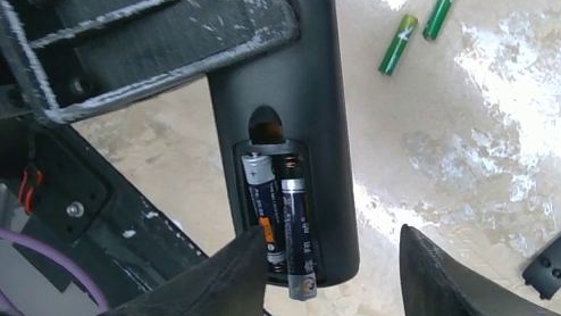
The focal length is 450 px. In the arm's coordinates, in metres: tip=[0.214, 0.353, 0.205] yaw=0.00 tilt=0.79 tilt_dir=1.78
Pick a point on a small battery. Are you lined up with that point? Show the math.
Small battery: pixel (262, 183)
Where the gripper would land if it went straight down: (336, 230)
Offset right in the picture ≈ -0.024 m
Offset up in the picture ≈ 0.017 m
Picture right, in the arm's axes = (cos(yaw), sin(yaw)) = (cos(0.00), sin(0.00)) = (1.000, 0.000)
Picture up, in the arm's axes = (-sin(yaw), cos(yaw)) = (0.000, 1.000)
Move = offset right × picture right + offset up × picture up = -0.024 × (1.000, 0.000) + 0.017 × (0.000, 1.000) = (-0.024, 0.017) m
Goal = tip + move = (0.214, 0.353) + (-0.024, 0.017) = (0.190, 0.370) m
Distance to move = √((-0.024)² + 0.017²) = 0.029 m
Lined up (within 0.02 m)? 0.029 ≥ 0.02, so no
